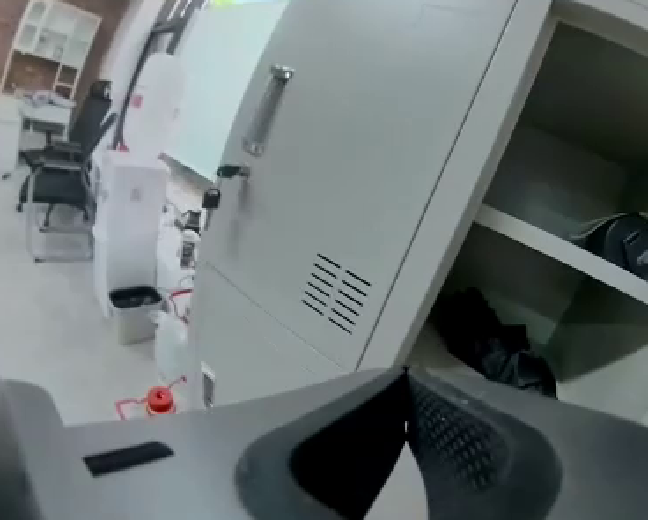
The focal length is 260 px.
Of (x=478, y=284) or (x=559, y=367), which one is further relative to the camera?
(x=478, y=284)

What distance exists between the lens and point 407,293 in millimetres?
222

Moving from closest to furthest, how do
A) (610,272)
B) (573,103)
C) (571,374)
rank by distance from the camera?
(610,272) < (573,103) < (571,374)

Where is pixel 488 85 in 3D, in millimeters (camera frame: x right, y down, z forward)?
(124, -143, 158)

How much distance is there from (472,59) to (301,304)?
0.950 ft

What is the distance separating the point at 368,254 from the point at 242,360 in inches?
9.82

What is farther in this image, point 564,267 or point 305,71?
point 564,267

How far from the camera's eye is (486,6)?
14.4 cm

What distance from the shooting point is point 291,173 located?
28.3 cm

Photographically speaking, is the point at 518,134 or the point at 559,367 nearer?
the point at 559,367

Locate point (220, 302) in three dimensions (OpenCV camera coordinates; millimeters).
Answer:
(-144, 58, 382)

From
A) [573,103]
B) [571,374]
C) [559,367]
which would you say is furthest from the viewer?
[559,367]

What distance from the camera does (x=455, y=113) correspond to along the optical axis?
0.585 feet

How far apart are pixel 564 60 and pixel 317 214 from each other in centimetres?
33.3

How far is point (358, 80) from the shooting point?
22.6 centimetres

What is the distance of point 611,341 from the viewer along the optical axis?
0.738 ft

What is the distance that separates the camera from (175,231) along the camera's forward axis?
1449 mm

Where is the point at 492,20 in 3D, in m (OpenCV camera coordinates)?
(0.129, -0.211, 0.145)

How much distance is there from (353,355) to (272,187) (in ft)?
0.650

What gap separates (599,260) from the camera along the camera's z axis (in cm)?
15.7

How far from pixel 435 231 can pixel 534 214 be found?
1.405 feet

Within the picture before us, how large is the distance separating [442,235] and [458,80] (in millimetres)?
135

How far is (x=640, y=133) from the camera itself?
7.10 inches
